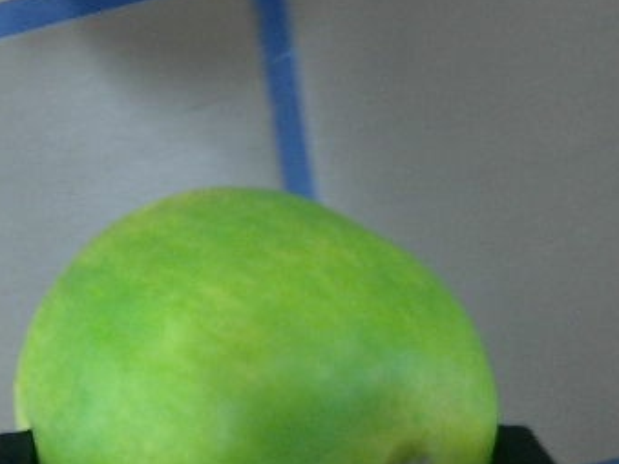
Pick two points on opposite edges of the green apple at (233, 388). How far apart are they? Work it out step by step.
Real size ≈ 8.6 cm
Edges: (17, 388), (493, 388)
Apparent size = 493 − 17 = 476 px
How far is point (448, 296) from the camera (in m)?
0.160
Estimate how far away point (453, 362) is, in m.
0.144
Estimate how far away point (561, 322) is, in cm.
30.4
